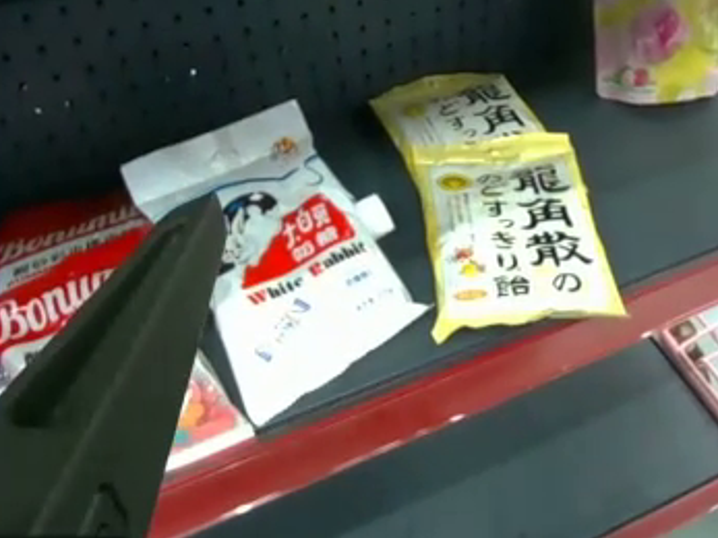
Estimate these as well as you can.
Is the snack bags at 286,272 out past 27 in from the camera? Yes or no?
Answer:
no
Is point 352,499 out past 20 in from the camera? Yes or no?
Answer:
yes
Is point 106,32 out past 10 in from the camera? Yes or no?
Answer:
yes
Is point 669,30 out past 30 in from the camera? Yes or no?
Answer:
no
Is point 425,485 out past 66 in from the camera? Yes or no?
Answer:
no
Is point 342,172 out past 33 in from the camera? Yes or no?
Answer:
no
